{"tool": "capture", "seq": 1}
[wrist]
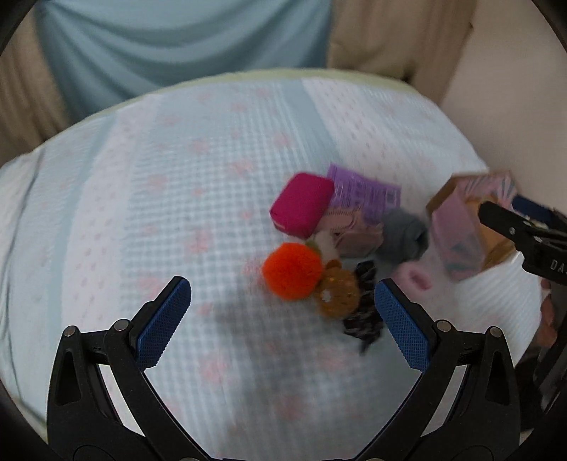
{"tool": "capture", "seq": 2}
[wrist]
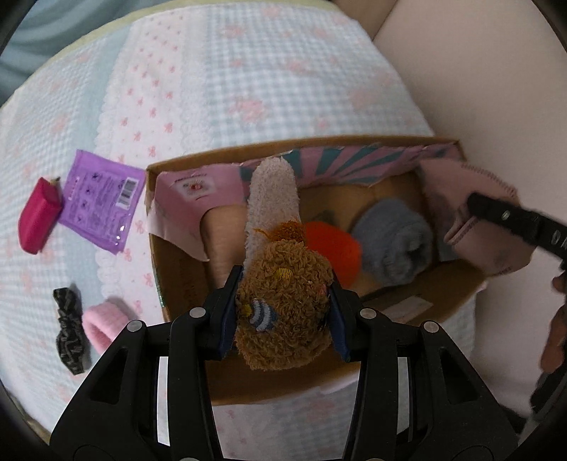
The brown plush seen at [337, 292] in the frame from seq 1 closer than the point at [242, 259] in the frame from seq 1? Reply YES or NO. YES.
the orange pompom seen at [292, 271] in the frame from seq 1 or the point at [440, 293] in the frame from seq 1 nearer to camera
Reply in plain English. The orange pompom seen at [292, 271] in the frame from seq 1 is in front.
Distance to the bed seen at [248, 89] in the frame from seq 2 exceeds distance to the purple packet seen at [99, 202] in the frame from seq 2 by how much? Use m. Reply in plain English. Roughly 0.07m.
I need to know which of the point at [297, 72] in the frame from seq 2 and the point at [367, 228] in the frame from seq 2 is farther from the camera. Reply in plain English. I'd go with the point at [297, 72] in the frame from seq 2.
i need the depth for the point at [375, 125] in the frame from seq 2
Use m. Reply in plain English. I'd estimate 0.31m.
